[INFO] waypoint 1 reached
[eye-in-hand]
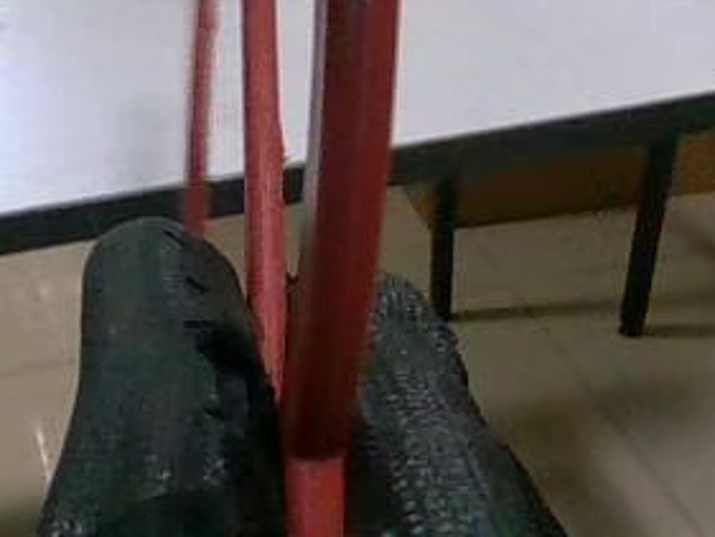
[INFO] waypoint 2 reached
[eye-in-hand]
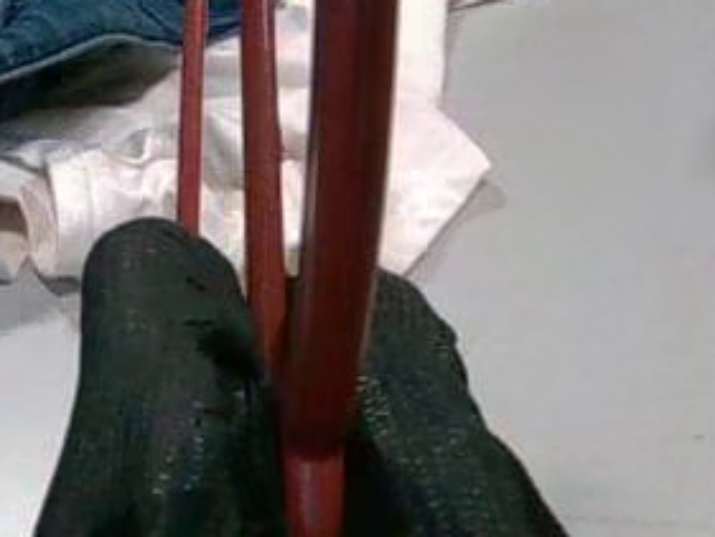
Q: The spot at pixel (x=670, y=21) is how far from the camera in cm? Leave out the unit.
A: 46
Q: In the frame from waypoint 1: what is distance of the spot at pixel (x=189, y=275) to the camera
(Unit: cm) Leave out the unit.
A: 8
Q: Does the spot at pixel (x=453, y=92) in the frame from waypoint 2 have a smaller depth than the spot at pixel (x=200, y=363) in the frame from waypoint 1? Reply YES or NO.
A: NO.
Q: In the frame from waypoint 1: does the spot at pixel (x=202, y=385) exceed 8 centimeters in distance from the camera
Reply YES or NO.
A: NO.
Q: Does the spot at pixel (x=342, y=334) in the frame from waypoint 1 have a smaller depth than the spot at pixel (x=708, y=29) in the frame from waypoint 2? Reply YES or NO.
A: YES.
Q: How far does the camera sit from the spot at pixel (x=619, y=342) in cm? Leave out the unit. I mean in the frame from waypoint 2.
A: 28
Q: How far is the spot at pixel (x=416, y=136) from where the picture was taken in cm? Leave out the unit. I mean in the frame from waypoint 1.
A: 36
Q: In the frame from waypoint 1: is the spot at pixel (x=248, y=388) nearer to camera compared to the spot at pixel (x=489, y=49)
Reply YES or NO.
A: YES.
